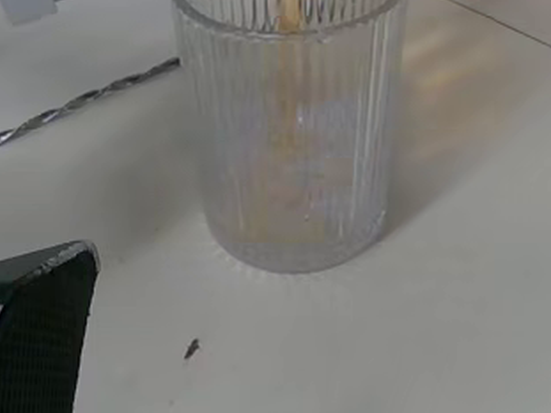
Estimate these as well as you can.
pixel (351, 396) camera range: 20.5 centimetres
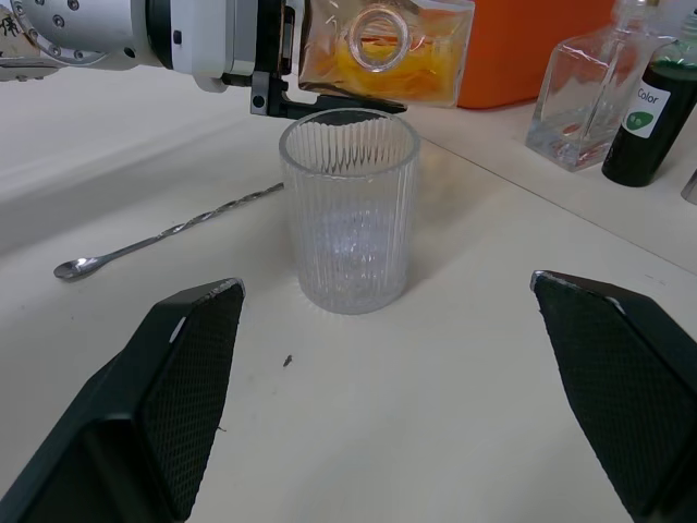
pixel (563, 258) camera range: 27.5 centimetres
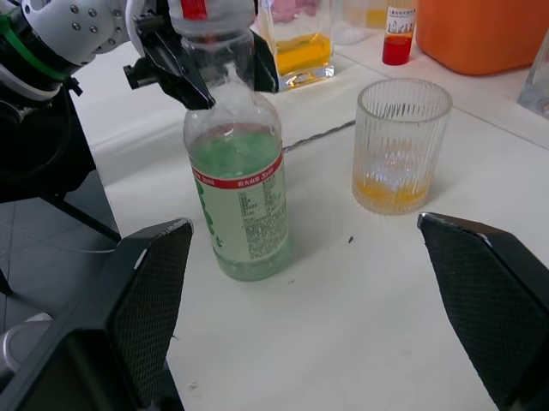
pixel (389, 195) camera range: 28.0 centimetres
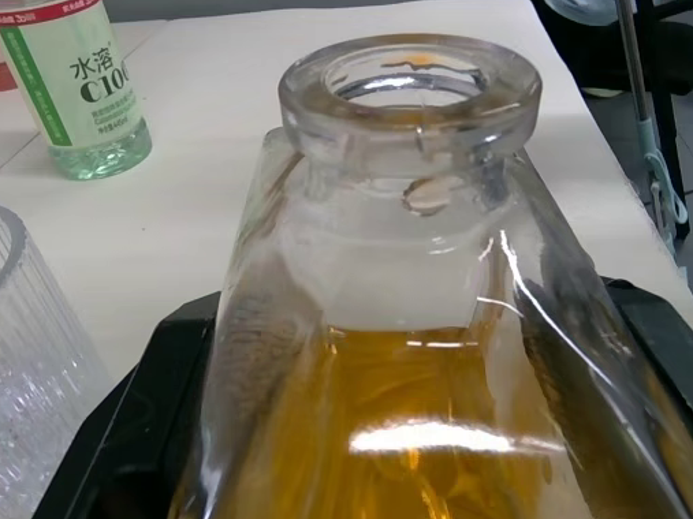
the juice bottle at (77, 67) camera range: 29.6 centimetres
